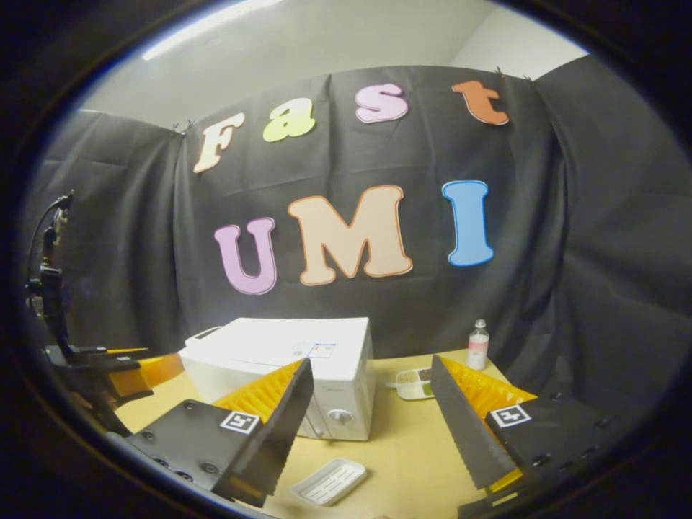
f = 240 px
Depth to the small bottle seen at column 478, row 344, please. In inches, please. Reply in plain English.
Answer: The range from the camera to the small bottle seen at column 478, row 344 is 21.4 in.
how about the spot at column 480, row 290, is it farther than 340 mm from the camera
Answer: Yes.
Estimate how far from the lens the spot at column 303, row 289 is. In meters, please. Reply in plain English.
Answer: The spot at column 303, row 289 appears at a camera distance of 0.760 m.
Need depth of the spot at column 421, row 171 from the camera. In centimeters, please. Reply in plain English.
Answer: From the lens, the spot at column 421, row 171 is about 67.0 cm away.
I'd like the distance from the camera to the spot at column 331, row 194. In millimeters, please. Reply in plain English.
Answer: In camera coordinates, the spot at column 331, row 194 has a depth of 717 mm.
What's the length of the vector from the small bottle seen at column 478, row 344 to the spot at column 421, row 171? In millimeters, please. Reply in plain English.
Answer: The spot at column 421, row 171 lies at a distance from the small bottle seen at column 478, row 344 of about 627 mm.
